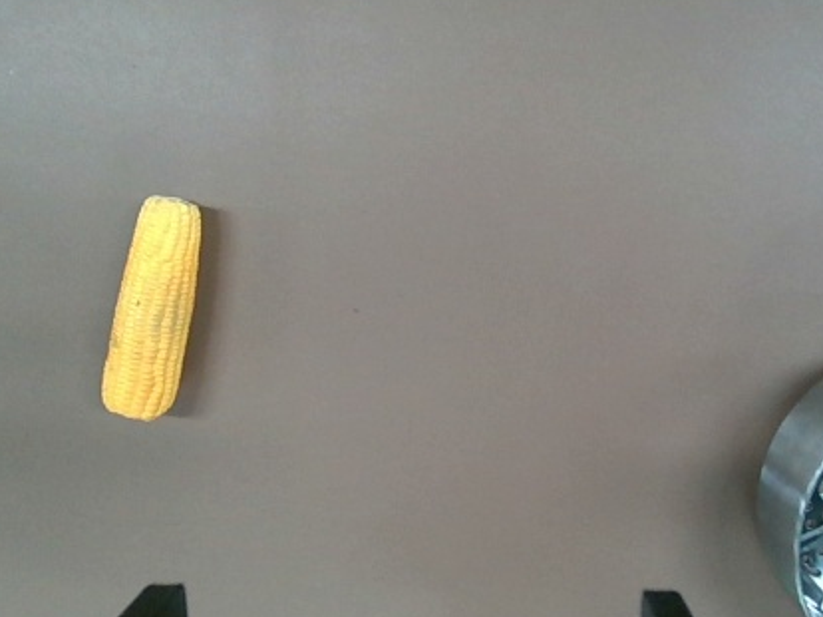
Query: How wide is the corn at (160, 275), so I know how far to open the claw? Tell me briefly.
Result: The physical width of the corn at (160, 275) comes out to 1.8 inches.
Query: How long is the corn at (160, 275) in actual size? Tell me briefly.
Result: Tip to tip, the corn at (160, 275) measures about 6.0 inches.
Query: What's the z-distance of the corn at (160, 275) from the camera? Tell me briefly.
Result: The z-distance from the camera to the corn at (160, 275) is 19.8 inches.
